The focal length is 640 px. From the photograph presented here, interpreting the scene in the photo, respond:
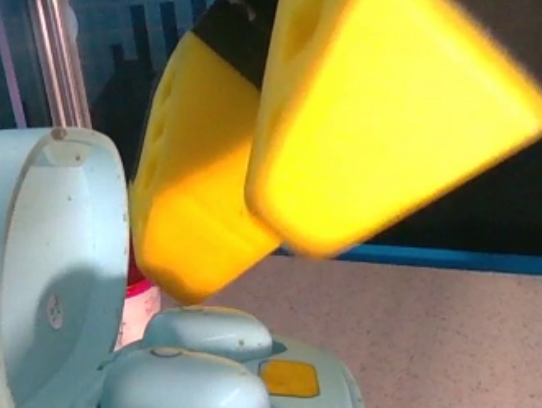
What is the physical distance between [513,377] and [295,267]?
11.11 inches

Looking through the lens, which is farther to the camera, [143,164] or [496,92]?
[143,164]

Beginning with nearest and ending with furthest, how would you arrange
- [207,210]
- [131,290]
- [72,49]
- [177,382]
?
[177,382] → [207,210] → [131,290] → [72,49]

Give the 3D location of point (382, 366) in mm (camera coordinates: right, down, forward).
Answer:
(94, 138, 549)

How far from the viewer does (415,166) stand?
0.09 metres

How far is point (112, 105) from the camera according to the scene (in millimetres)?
858

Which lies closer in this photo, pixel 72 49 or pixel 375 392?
pixel 375 392

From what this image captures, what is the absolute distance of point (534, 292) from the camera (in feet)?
2.13

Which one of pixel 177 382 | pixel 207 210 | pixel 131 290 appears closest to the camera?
pixel 177 382

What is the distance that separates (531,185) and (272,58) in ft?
2.22

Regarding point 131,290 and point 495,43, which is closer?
point 495,43

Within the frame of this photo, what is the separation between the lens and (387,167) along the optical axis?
0.09m

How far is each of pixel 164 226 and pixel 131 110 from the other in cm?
74.8

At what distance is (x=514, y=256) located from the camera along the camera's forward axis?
2.452 feet

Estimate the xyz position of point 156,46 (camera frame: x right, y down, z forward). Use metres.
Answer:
(-0.146, -0.198, 0.805)

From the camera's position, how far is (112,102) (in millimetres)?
856

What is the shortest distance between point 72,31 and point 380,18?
82.7 cm

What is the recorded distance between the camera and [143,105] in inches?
33.19

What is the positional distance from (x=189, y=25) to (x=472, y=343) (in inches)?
19.06

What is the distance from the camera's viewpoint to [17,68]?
2.602 feet

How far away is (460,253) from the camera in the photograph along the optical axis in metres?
0.77

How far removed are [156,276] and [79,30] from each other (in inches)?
30.64

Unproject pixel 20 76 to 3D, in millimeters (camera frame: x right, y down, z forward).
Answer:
(-323, -165, 800)
